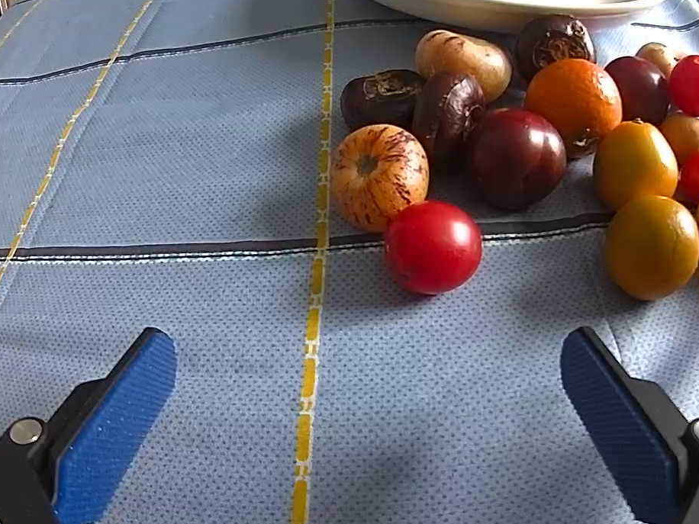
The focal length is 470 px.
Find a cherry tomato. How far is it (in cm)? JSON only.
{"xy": [431, 245], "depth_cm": 14.7}
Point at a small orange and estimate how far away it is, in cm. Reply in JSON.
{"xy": [571, 93], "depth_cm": 17.7}
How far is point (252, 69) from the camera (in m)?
0.26
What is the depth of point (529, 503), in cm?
10.8
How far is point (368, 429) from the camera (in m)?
0.13
